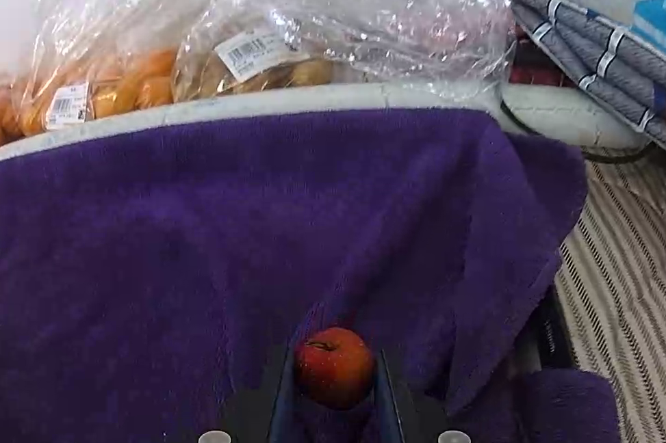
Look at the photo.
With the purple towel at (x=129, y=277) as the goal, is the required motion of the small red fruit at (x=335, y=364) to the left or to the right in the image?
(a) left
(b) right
a
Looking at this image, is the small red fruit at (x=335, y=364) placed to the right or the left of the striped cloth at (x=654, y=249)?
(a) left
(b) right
a
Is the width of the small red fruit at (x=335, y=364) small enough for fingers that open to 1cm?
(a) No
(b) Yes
a
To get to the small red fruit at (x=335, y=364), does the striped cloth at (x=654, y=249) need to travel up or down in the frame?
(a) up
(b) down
b
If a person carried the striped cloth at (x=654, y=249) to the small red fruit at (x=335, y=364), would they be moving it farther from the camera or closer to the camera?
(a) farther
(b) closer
b
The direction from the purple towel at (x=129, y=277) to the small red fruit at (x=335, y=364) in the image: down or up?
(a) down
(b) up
a
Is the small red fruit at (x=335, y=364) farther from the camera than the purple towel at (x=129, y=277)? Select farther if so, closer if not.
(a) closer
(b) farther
a
